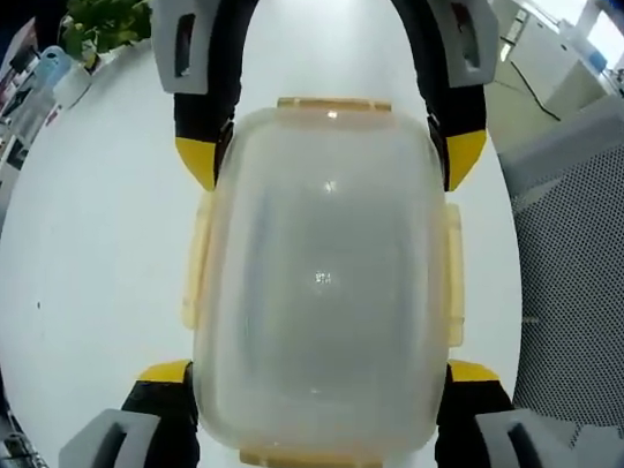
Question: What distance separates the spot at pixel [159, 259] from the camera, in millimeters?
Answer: 178 millimeters

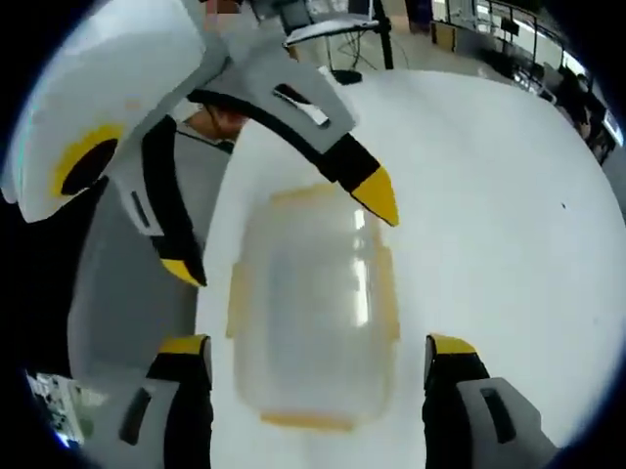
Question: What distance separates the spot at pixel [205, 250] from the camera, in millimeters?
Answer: 268 millimeters

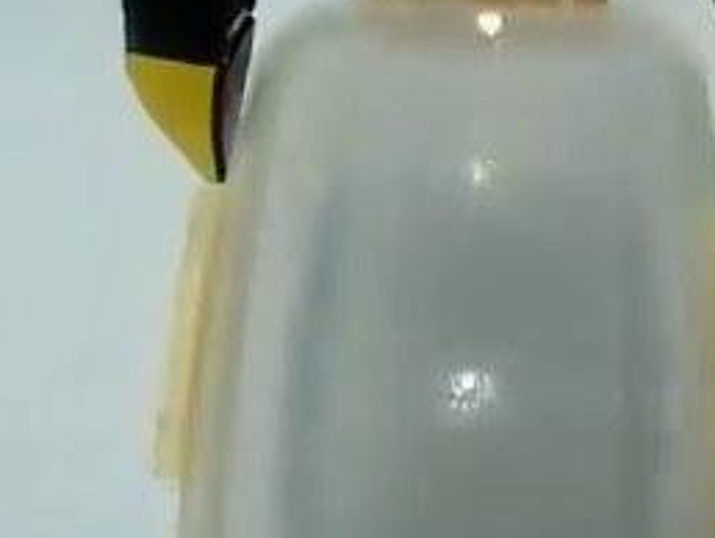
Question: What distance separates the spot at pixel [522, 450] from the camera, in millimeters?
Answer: 165 millimeters

